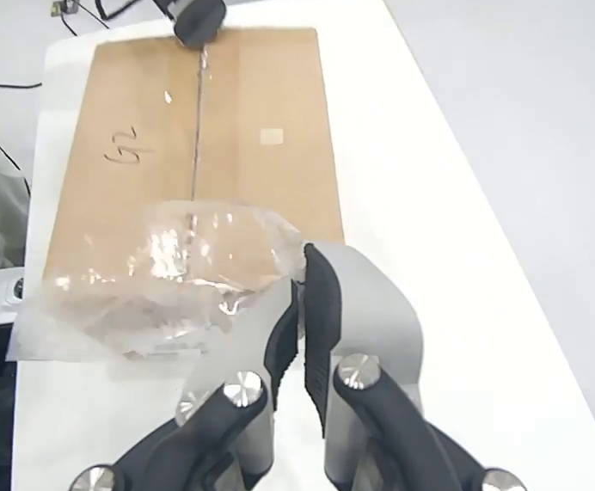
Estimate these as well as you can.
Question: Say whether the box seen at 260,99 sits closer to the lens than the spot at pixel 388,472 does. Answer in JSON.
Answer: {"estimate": false}

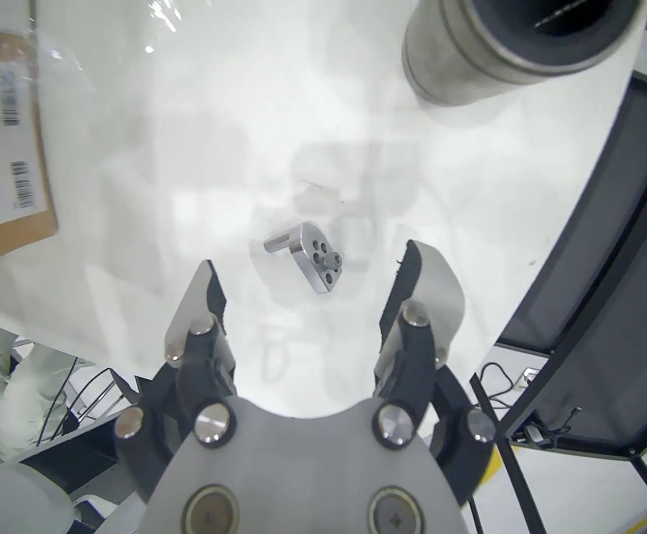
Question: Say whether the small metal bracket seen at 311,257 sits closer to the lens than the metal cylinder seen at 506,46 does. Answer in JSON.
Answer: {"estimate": false}

